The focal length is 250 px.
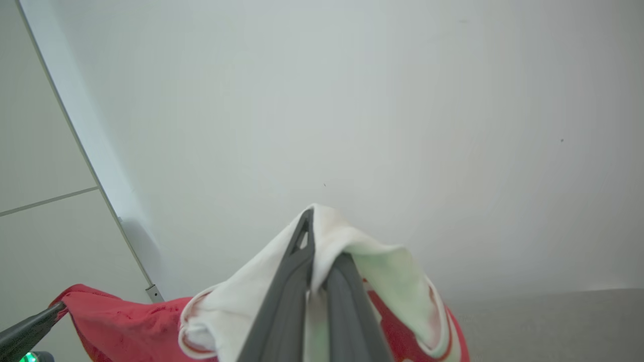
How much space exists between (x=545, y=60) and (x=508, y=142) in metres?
0.145

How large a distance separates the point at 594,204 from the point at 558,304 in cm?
27.7

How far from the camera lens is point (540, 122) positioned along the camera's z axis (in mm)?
435

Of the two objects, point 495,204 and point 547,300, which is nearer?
point 547,300

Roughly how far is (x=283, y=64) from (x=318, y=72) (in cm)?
7.5

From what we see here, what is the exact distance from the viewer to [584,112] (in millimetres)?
449

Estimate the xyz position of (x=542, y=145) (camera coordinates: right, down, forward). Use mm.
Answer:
(417, -63, 450)

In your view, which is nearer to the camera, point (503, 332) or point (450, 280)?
point (503, 332)

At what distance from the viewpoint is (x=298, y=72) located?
498mm

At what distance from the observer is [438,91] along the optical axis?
0.448 m

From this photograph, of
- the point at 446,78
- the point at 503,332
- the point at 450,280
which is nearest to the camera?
the point at 503,332

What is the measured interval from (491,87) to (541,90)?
0.280 feet

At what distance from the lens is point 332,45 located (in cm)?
46.7

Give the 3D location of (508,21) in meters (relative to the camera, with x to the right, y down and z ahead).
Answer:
(0.308, -0.259, 0.389)

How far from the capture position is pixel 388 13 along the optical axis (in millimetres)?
427

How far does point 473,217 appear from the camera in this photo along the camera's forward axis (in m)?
0.508

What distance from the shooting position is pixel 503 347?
330 millimetres

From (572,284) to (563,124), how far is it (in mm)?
384

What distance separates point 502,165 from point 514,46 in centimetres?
20.9

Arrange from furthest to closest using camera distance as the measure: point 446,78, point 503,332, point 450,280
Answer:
point 450,280 > point 446,78 > point 503,332

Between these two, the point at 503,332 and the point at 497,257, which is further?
the point at 497,257

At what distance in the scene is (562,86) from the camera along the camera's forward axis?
41.5 centimetres

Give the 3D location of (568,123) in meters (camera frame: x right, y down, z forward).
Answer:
(0.468, -0.105, 0.446)
